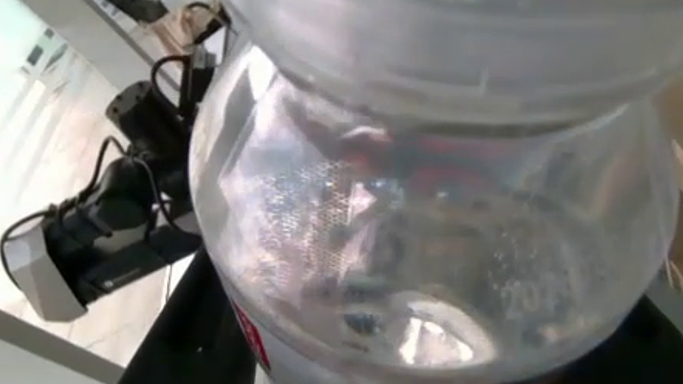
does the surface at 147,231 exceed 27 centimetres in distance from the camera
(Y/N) Y
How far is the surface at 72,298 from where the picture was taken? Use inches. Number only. 21.0
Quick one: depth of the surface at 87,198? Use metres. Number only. 0.493
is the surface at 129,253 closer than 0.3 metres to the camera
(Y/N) N
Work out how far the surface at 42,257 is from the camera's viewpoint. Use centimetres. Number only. 50.5
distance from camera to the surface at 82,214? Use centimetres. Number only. 49.5
